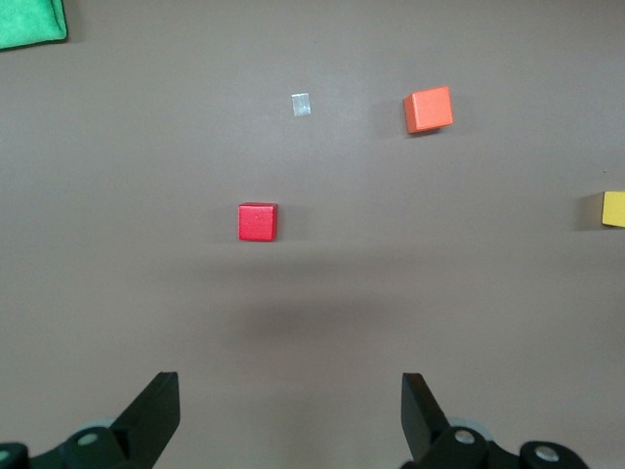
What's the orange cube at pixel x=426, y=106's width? ~5.9 cm
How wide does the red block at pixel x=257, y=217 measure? ~5.2 cm
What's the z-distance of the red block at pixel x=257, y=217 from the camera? ~51.9 cm
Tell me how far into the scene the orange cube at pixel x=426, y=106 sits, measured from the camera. ~50.0 cm
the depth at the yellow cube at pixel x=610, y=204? ~55.9 cm
